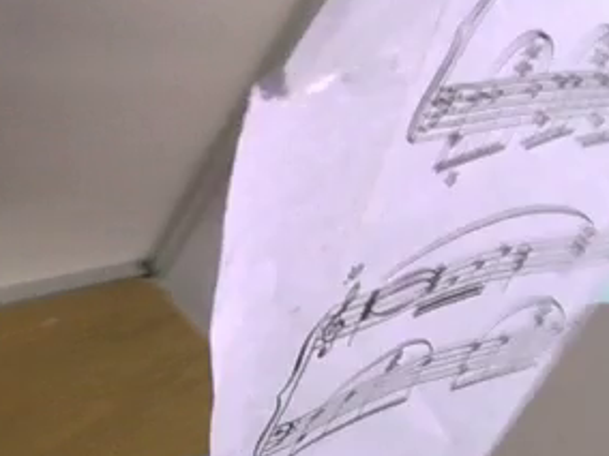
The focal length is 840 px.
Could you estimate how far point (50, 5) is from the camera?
604 mm

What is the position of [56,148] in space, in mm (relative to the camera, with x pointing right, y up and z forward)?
(-221, 71, 729)

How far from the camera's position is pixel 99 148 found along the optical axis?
30.65 inches

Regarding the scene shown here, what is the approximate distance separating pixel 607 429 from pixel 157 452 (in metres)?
0.405

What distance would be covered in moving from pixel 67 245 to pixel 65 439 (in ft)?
0.752

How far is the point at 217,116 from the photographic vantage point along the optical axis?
90.7 cm

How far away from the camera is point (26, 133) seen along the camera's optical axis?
684mm

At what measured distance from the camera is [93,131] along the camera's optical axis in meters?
0.753

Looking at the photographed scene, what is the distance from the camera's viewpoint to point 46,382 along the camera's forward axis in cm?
73.9

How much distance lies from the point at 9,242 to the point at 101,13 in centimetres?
24.8

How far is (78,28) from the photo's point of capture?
0.647 m

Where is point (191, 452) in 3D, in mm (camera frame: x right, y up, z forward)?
(-105, -208, 774)

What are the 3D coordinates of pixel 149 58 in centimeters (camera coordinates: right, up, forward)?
(-14.0, 15.2, 74.3)

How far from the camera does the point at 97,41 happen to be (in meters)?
0.673

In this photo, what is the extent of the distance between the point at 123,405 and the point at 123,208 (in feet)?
0.726

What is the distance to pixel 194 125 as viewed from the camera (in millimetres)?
882
